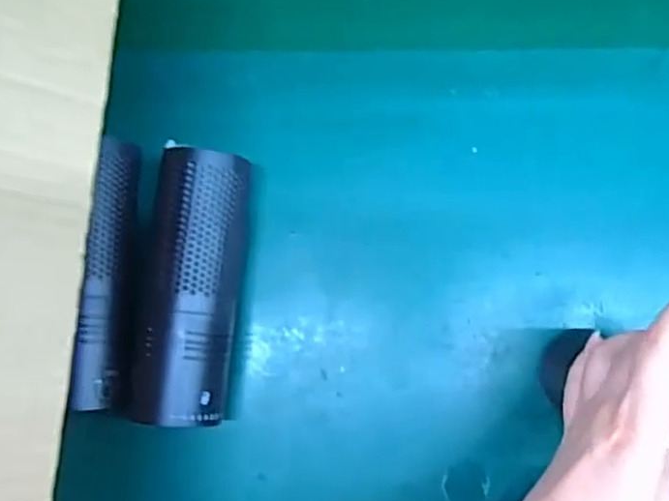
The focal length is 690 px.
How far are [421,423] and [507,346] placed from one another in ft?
0.244

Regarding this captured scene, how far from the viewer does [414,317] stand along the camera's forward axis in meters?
0.451

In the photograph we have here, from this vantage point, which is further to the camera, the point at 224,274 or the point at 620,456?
the point at 224,274

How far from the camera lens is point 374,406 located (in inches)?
17.34

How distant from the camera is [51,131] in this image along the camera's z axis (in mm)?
303

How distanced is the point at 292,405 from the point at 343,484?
0.058m

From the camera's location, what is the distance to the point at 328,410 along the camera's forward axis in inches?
17.32

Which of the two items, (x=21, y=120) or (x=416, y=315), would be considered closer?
(x=21, y=120)

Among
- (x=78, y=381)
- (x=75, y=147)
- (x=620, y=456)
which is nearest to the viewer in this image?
(x=620, y=456)

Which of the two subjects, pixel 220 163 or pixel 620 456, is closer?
pixel 620 456

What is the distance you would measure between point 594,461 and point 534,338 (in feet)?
0.532

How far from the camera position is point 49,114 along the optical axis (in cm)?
30.4

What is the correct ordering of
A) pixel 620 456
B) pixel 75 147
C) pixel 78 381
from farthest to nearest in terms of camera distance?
pixel 78 381, pixel 75 147, pixel 620 456

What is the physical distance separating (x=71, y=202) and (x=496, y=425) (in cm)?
28.3

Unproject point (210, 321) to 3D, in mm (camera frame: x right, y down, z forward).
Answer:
(-73, 42, 419)

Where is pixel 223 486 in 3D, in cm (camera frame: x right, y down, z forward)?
(-6.7, 14.5, 43.1)

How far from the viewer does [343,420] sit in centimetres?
43.9

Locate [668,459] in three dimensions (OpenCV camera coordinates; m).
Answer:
(0.139, 0.087, 0.273)

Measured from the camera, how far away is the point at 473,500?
0.427m

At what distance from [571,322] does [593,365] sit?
0.352ft

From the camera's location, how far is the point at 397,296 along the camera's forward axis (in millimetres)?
457

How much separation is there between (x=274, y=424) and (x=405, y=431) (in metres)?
0.083

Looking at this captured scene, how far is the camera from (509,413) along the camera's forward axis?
1.416 feet
